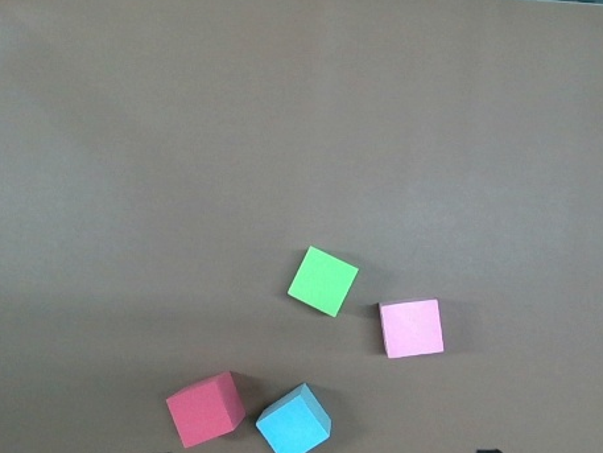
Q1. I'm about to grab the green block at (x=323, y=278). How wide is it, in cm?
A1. 6.0 centimeters

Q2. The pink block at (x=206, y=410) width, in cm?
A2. 7.5 centimeters

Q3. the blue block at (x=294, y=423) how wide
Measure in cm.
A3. 7.0 centimeters

